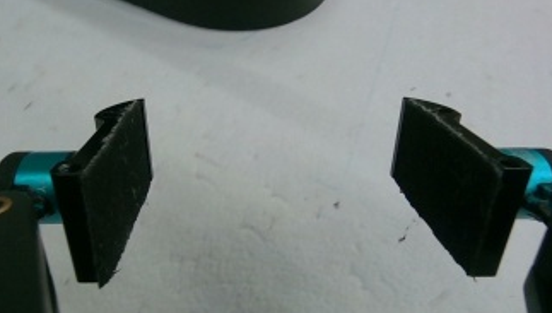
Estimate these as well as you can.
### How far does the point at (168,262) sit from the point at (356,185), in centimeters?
9 centimeters.

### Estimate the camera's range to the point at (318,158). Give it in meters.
0.17 meters.

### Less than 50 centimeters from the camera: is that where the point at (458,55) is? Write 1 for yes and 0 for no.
1

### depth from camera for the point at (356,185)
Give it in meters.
0.17 meters.

